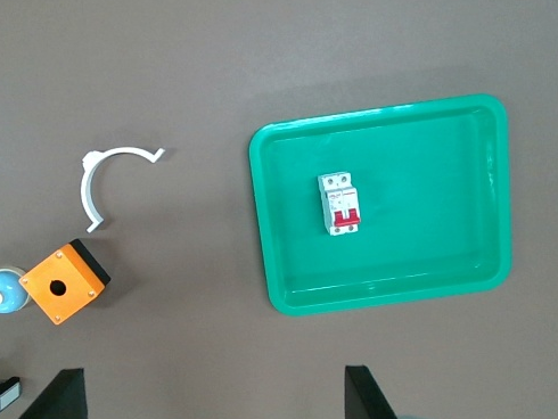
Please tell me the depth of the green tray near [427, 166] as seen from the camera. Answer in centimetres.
approx. 59.1 centimetres
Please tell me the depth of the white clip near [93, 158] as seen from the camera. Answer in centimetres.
approx. 58.3 centimetres
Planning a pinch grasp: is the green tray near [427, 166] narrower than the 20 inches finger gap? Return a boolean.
true
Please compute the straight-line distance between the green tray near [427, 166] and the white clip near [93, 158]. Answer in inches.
approx. 17.6 inches
